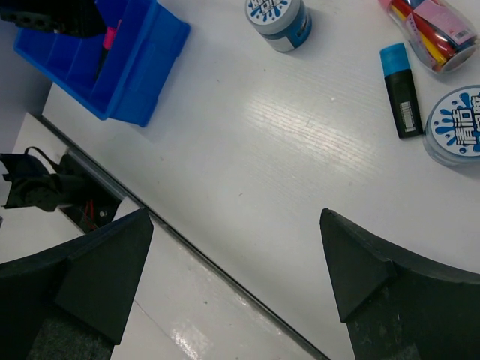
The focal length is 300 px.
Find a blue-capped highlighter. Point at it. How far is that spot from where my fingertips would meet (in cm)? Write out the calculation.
Where the fingertips would meet: pixel (234, 215), depth ≈ 14.9 cm
Blue-capped highlighter: pixel (399, 78), depth ≈ 32.0 cm
Ahead = object depth - fingertip depth = 32.0 - 14.9 = 17.1 cm
Right of the fingertips ≈ 17.4 cm
Down from the fingertips ≈ -12.8 cm
Total distance = √(ahead² + right² + down²) = √(17.1² + 17.4² + (-12.8)²) = 27.6 cm
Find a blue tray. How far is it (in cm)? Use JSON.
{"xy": [151, 39], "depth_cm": 43.5}
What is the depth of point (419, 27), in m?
0.293
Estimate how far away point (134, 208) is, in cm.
51.4
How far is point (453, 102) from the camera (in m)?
0.251
